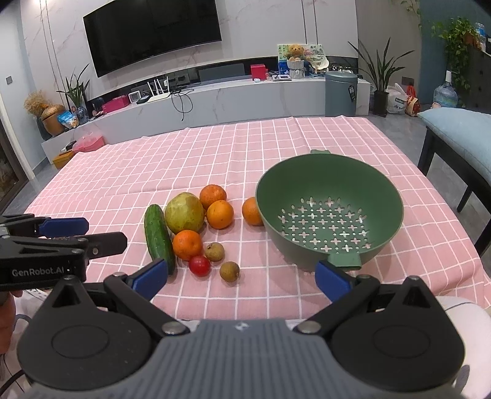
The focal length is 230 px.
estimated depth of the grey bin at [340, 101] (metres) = 1.433
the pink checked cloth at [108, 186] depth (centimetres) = 52.5
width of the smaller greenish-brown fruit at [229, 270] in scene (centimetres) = 2.5
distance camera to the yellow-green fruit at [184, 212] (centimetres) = 32.7
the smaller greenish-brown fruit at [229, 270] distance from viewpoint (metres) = 0.278
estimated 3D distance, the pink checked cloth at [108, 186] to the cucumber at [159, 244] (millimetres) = 336
